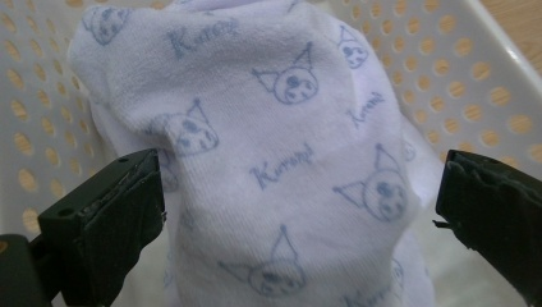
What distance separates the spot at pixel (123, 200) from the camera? 6.8 cm
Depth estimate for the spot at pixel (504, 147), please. 13.3 cm
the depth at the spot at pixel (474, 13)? 12.8 cm
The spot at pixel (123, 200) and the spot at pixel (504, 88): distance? 16.0 cm
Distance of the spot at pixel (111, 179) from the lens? 6.8 cm
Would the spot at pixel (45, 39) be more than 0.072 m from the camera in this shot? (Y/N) Y
